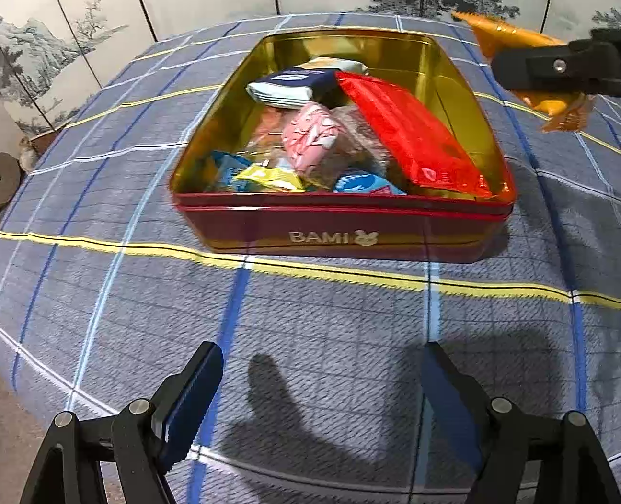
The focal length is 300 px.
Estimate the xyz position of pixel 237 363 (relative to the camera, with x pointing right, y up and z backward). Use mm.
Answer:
(-37, -55, -137)

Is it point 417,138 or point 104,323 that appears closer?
point 417,138

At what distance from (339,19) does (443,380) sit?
56.2 cm

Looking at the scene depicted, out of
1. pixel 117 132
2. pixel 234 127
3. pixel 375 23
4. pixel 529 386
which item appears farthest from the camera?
pixel 375 23

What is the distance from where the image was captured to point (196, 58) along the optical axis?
1.207ft

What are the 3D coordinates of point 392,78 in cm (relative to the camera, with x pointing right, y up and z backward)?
(8.4, 18.2, -26.1)

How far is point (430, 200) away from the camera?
116mm

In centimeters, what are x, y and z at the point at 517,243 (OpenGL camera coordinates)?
(13.0, 0.7, -15.2)

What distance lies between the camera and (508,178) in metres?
0.12

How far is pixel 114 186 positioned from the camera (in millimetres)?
223

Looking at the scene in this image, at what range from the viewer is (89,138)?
293 mm

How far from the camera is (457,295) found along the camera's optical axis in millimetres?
143

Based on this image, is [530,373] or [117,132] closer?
[530,373]

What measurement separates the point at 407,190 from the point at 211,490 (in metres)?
0.19

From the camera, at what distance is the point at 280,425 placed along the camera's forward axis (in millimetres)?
120

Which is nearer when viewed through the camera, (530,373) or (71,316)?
(530,373)

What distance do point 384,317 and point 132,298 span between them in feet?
0.50

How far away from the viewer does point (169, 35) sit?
825mm

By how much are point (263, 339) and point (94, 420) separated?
0.305 ft

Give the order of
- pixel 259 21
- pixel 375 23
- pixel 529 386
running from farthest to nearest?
pixel 259 21 → pixel 375 23 → pixel 529 386

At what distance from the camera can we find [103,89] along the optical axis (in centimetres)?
39.9

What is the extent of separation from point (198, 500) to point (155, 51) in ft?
2.35

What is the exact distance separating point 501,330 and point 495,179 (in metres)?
0.08
